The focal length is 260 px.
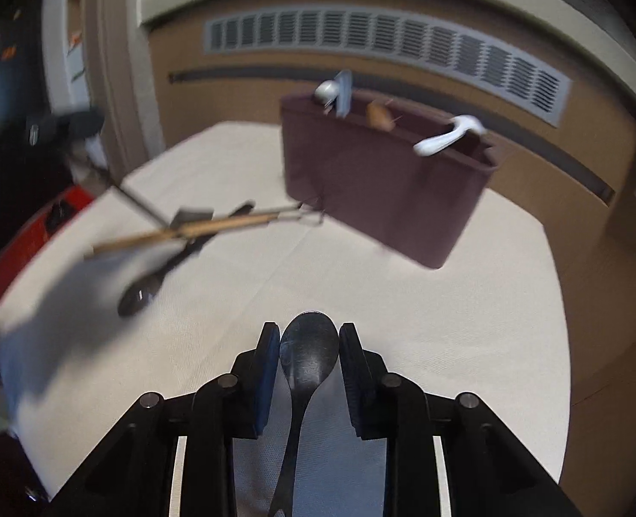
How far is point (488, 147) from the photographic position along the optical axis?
0.575 feet

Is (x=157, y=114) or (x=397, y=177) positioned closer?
(x=397, y=177)

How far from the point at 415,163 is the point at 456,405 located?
0.151 m

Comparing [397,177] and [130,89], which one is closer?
[397,177]

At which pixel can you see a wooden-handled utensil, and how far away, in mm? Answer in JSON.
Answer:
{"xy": [191, 229], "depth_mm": 225}

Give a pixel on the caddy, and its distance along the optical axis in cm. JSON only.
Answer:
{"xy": [380, 186], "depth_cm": 19.6}

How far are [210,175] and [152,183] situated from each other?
0.088m

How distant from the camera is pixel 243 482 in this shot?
103 mm

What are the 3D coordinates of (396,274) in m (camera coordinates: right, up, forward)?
(0.065, -0.013, 0.212)

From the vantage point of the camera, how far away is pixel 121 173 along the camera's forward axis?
52.6 centimetres

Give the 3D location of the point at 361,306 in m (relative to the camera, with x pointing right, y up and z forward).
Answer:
(0.032, -0.035, 0.189)

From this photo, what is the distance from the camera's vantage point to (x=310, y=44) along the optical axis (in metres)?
0.294

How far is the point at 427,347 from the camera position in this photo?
168mm

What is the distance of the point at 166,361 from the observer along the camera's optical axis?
0.149 m

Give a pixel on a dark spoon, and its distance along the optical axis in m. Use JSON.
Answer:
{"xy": [140, 296], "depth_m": 0.181}

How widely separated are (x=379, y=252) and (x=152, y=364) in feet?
0.669

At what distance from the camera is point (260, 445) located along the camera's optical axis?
0.121 metres

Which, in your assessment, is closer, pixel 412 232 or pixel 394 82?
pixel 412 232

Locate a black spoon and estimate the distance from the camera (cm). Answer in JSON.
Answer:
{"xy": [307, 371], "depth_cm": 10.8}

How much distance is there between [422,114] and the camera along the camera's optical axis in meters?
0.204

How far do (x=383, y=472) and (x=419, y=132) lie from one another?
267 millimetres
